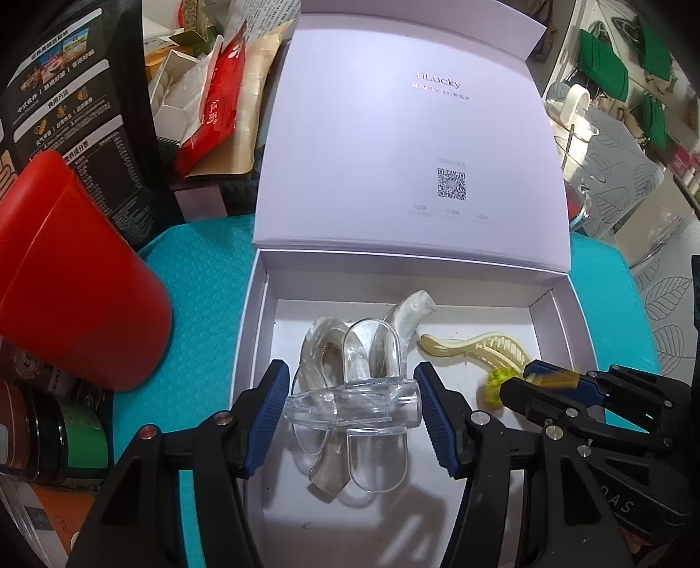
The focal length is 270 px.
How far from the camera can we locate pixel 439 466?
0.454 ft

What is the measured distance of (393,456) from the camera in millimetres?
141

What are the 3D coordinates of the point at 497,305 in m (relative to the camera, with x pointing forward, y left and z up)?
(0.193, -0.119, -0.008)

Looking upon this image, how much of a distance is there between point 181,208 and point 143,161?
0.209 ft

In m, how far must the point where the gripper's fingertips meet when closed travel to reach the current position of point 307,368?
0.021

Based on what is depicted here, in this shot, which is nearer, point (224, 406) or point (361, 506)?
point (361, 506)

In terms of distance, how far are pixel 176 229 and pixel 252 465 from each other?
216 millimetres

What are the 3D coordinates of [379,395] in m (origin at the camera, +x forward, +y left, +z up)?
(0.111, -0.014, -0.044)

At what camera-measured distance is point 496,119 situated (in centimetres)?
14.4

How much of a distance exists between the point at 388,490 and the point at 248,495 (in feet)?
0.268

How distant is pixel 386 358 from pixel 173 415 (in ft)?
0.483

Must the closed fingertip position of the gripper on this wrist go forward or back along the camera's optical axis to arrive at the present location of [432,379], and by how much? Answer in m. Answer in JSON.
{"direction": "back", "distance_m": 0.029}

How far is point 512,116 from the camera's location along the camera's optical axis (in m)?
0.145

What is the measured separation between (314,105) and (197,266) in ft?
0.488

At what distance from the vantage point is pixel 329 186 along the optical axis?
13.8 cm

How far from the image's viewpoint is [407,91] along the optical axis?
139 mm

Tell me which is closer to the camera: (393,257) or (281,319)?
(393,257)

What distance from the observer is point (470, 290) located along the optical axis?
0.174 meters

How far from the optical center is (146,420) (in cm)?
13.5

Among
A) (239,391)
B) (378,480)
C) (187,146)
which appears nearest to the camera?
(239,391)

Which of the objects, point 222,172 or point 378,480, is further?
point 222,172

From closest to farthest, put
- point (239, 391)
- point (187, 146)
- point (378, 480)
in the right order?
point (239, 391), point (378, 480), point (187, 146)

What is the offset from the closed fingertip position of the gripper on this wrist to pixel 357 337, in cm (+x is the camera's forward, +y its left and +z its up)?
(0.2, -0.5, 1.4)

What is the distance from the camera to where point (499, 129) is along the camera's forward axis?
0.144 meters

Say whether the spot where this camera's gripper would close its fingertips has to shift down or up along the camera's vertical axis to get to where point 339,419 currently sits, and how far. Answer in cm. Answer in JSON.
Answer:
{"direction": "down", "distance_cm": 2.0}

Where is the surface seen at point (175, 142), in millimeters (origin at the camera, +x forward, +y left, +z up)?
(154, 137, 121)

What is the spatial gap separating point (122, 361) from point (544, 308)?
31.3 cm
